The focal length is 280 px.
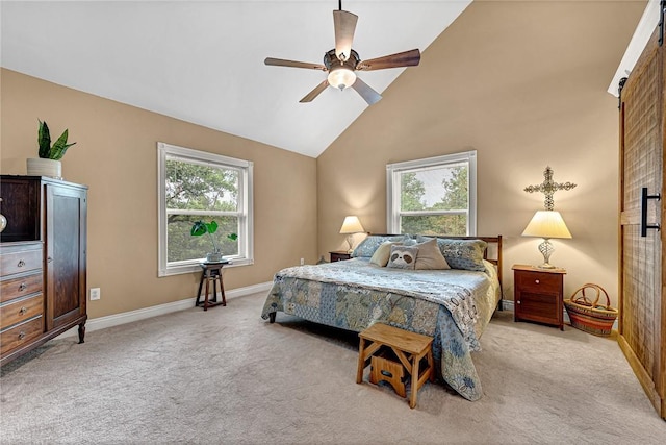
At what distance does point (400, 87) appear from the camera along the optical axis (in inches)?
178

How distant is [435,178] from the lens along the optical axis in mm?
4316

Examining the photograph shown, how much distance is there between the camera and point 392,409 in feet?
5.64

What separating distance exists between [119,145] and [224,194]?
140 centimetres

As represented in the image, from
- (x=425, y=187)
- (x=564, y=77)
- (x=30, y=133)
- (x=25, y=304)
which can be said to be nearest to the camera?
(x=25, y=304)

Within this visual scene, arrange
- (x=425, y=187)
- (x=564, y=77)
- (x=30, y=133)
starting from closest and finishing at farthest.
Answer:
(x=30, y=133) < (x=564, y=77) < (x=425, y=187)

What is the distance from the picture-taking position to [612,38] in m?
3.03

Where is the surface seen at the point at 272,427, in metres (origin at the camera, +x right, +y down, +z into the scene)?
(-0.34, 1.13, 1.56)

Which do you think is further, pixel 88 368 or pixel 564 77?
pixel 564 77

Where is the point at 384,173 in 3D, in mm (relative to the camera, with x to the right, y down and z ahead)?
(867, -823, 4758)

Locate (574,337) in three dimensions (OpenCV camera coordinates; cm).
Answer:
(237, 112, 277)

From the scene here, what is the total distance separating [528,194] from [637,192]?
1366 millimetres

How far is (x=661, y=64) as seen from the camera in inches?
68.3

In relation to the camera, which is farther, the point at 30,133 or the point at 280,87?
the point at 280,87

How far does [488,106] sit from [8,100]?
16.9 feet

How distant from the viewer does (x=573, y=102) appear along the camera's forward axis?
3.22 m

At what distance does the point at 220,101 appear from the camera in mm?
3668

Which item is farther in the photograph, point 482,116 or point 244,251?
point 244,251

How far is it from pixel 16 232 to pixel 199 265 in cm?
182

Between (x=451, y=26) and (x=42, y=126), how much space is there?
482 centimetres

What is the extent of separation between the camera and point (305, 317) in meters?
2.84

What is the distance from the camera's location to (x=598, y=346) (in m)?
2.56

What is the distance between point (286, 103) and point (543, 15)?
336 centimetres
